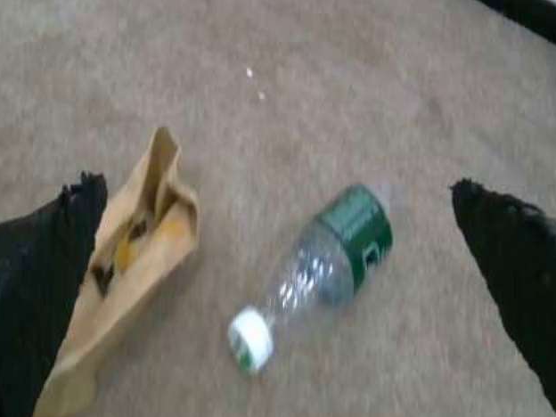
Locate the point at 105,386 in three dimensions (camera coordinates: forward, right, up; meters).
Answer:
(0.283, -0.116, -0.089)

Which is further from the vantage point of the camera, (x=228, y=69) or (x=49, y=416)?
(x=228, y=69)

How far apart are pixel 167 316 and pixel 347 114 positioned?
11.82 inches

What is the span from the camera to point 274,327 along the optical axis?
1.111 feet

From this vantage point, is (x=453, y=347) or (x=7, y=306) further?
(x=453, y=347)

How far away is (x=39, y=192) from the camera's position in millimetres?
342

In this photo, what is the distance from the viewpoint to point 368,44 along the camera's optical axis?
2.071 feet

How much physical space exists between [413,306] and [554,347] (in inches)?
12.53

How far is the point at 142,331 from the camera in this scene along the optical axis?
31.0cm

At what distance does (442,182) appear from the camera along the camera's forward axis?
511 millimetres

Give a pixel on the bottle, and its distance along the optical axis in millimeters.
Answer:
[318,264], 332 millimeters

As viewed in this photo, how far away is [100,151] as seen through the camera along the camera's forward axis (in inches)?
15.08

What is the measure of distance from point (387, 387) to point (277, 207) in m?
0.152

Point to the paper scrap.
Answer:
(144, 244)

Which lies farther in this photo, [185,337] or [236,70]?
[236,70]

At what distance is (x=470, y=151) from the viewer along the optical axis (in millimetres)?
563

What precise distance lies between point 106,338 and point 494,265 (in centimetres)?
22.2

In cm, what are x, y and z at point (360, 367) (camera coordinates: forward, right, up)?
(35.2, 6.5, -9.5)

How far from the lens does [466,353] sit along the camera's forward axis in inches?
15.43
